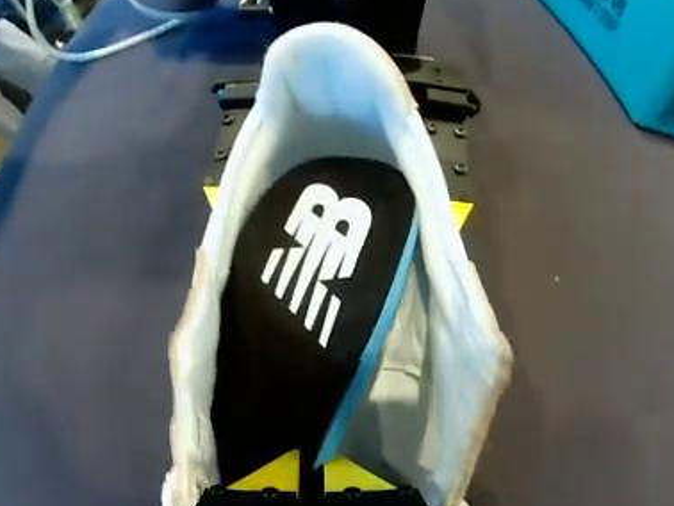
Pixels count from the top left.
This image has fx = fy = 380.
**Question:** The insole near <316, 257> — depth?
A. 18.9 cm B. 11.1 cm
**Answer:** B

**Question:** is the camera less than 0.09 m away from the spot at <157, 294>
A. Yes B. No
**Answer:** B

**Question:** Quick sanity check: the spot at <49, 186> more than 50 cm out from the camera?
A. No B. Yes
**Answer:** A

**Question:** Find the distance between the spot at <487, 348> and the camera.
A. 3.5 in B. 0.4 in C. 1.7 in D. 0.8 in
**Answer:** A

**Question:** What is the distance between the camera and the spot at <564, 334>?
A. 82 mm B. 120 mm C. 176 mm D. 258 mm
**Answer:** C

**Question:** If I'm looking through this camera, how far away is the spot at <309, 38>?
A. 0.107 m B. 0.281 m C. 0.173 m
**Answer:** A

